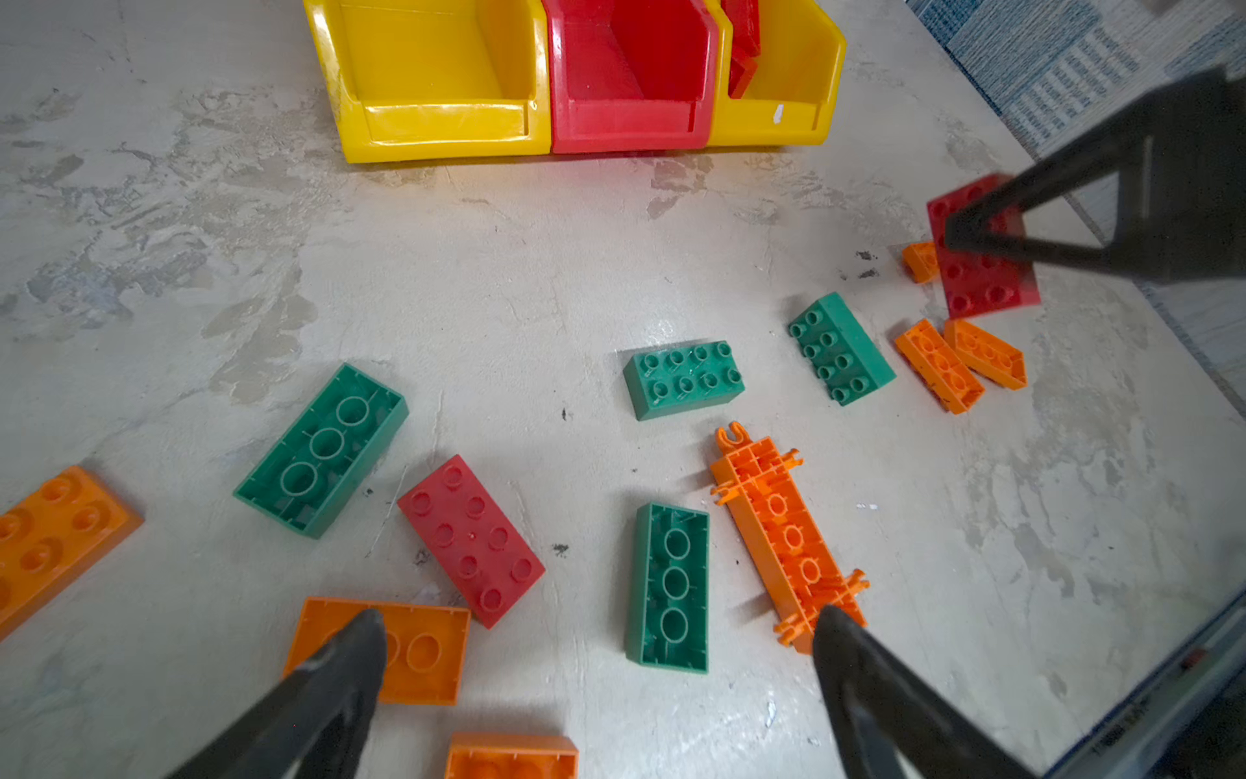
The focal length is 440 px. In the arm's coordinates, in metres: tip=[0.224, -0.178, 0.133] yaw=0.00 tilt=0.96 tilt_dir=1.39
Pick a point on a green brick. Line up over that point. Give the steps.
Green brick: at (666, 585)
Where the gripper would land: (528, 621)
Gap right in the image ≈ 0.063 m
Gap up in the image ≈ 0.014 m
Image right, in the arm's axes = (cos(yaw), sin(yaw)) = (cos(0.00), sin(0.00)) = (1.000, 0.000)
Image up, in the arm's axes = (-sin(yaw), cos(yaw)) = (0.000, 1.000)
Move = gap right · image right + gap up · image up = 0.063 · (1.000, 0.000) + 0.014 · (0.000, 1.000) = (0.063, 0.014) m
Target = tip + move = (0.224, -0.178) + (0.063, 0.014) = (0.287, -0.164) m
Distance to move = √(0.063² + 0.014²) = 0.065 m
Lined up already (within 0.02 m)? 0.065 ≥ 0.02, so no
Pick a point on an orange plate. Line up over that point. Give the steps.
Orange plate: at (783, 533)
Where the gripper would land: (528, 621)
Gap right in the image ≈ 0.124 m
Gap up in the image ≈ 0.036 m
Image right, in the arm's axes = (cos(yaw), sin(yaw)) = (cos(0.00), sin(0.00)) = (1.000, 0.000)
Image up, in the arm's axes = (-sin(yaw), cos(yaw)) = (0.000, 1.000)
Move = gap right · image right + gap up · image up = 0.124 · (1.000, 0.000) + 0.036 · (0.000, 1.000) = (0.124, 0.036) m
Target = tip + move = (0.224, -0.178) + (0.124, 0.036) = (0.348, -0.142) m
Distance to move = √(0.124² + 0.036²) = 0.129 m
Lined up already (within 0.02 m)? 0.129 ≥ 0.02, so no
